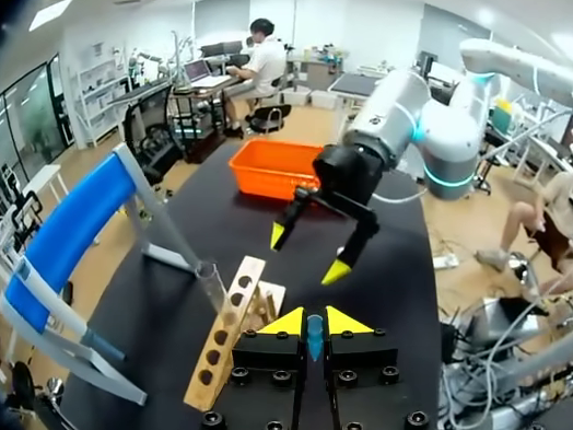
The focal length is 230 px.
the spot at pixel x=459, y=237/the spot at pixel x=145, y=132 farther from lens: The spot at pixel x=459, y=237.
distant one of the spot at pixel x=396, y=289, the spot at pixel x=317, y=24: The spot at pixel x=317, y=24.
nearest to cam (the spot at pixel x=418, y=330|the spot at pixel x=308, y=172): The spot at pixel x=418, y=330.
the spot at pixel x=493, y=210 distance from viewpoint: 1709 mm.
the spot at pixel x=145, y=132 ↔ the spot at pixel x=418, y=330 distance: 1521 mm.
